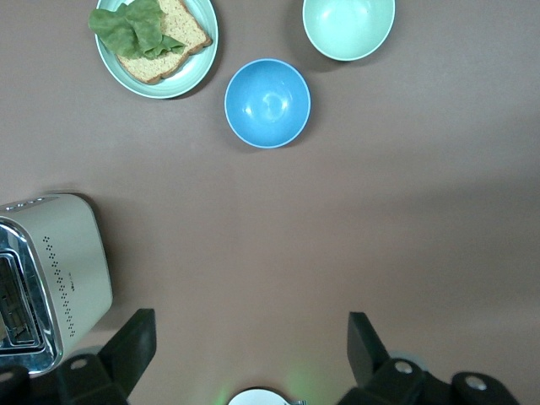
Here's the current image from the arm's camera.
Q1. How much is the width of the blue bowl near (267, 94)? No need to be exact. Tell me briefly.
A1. Something like 5in.

